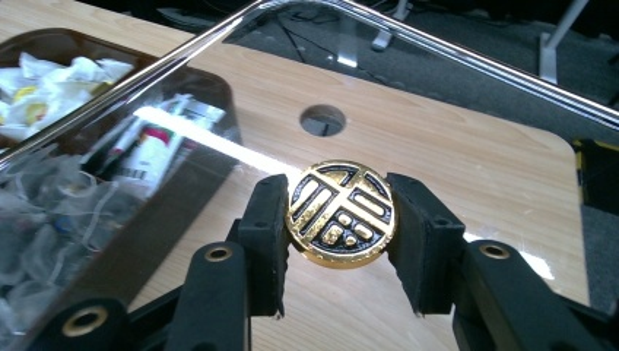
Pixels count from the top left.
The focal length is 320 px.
Input: The point at (590, 246) — depth? Tell me briefly.
Output: 99.9 centimetres from the camera.
Input: Tell me which of the point at (200, 176) and the point at (200, 268) is more distant from the lens. Answer in a sentence.
Output: I'd go with the point at (200, 176).
Input: Can you tell how far the point at (197, 113) is from the camera? Tell me briefly.
Output: Depth: 28.3 centimetres.
Input: Need to know how much deeper the point at (111, 122) is than the point at (573, 242). Tell me briefly.
Output: 4.2 centimetres more distance.
Input: does the point at (470, 328) exceed 10 centimetres in distance from the camera
(Y/N)
Output: N
Input: How much distance lies between the point at (590, 246) and the point at (470, 328), point to point? Tell me briefly.
Output: Roughly 128.3 centimetres.
